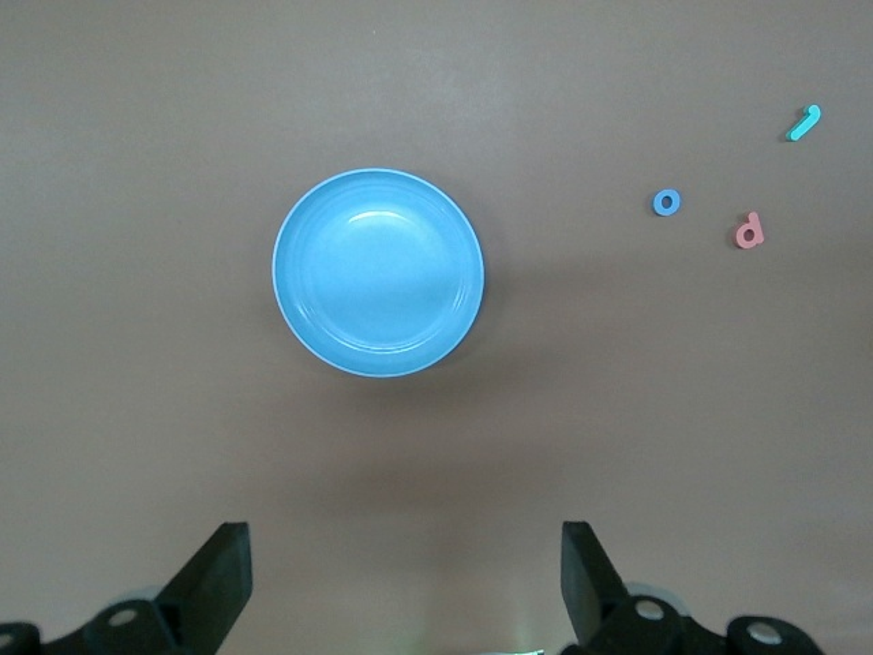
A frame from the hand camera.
> How wide should I open the fingers to get around the blue plate? (in cm) A rough figure will do.
about 20cm
> For this image, determine the depth of the blue plate. (in cm) A rough figure will do.
about 51cm
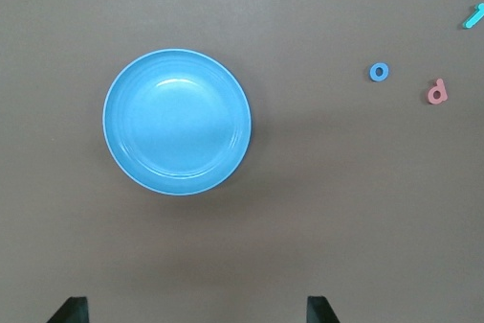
> For this image, determine the depth of the blue plate. (in cm) A rough figure will do.
about 51cm
